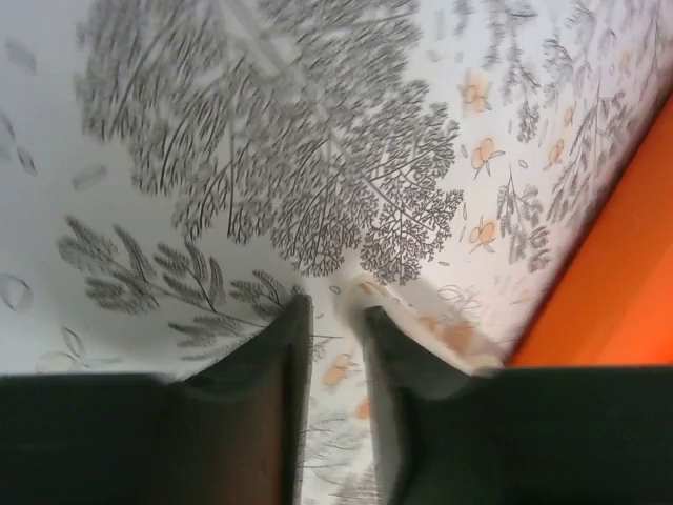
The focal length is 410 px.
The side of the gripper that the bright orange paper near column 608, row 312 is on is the right.
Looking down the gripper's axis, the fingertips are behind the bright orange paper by 6.4cm.
